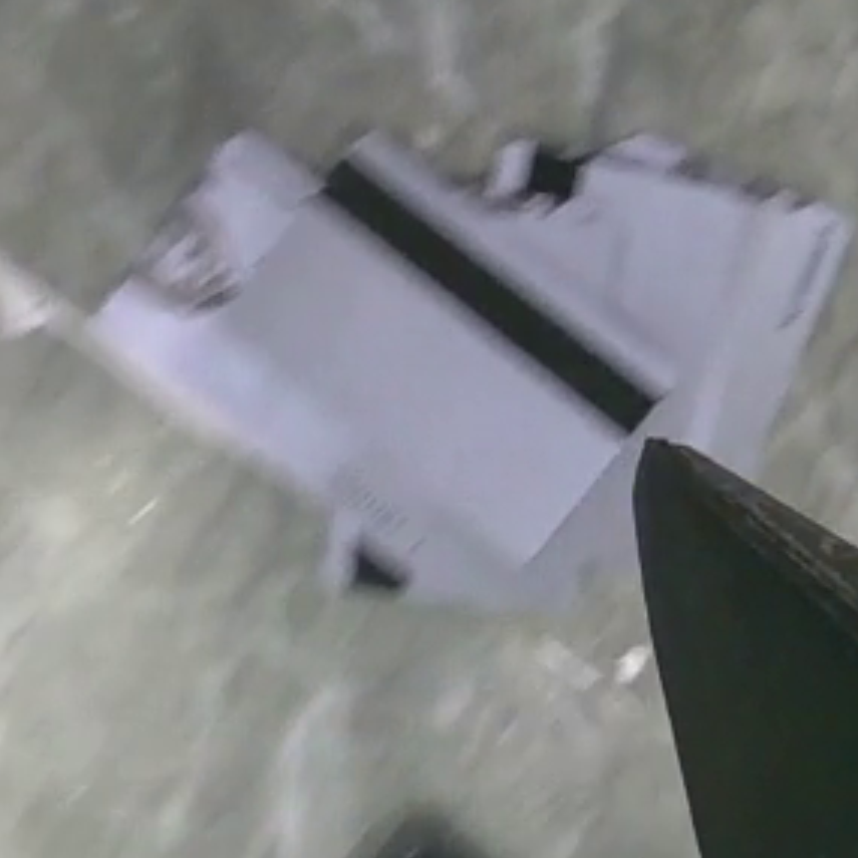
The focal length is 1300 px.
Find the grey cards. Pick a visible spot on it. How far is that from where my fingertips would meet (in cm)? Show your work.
Where the fingertips would meet: pixel (274, 465), depth ≈ 14.9 cm
Grey cards: pixel (471, 350), depth ≈ 28.0 cm
Forward = object depth − fingertip depth = 28.0 − 14.9 = 13.1 cm
Right of the fingertips ≈ 3.7 cm
Down from the fingertips ≈ -0.9 cm
Distance = √(forward² + right² + down²) = √(13.1² + 3.7² + (-0.9)²) = 13.6 cm
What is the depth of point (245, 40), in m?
0.284
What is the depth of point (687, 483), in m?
0.128
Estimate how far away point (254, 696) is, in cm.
29.6
